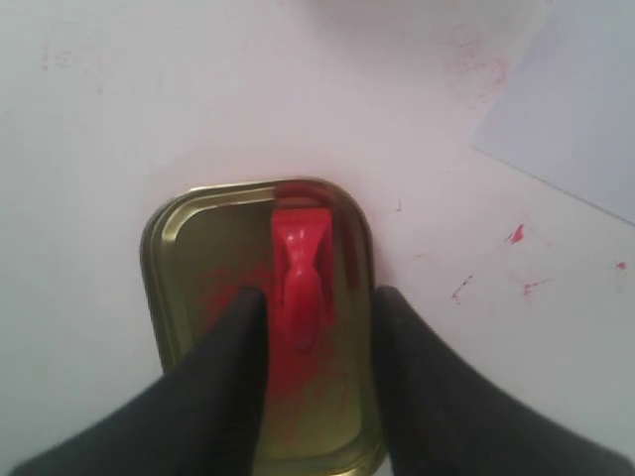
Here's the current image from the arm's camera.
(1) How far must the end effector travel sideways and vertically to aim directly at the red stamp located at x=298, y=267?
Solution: Left: 0.2 inches / up: 0.1 inches.
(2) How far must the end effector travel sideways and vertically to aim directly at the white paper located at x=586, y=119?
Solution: Right: 4.1 inches / up: 1.6 inches.
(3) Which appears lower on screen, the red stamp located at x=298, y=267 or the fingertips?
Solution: The fingertips.
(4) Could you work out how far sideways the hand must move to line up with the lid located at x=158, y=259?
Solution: Left: 2.4 inches.
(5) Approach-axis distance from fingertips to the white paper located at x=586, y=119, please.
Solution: About 3.4 inches.
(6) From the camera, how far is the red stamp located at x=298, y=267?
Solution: About 6.1 inches.
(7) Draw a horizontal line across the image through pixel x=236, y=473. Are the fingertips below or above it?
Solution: Above.
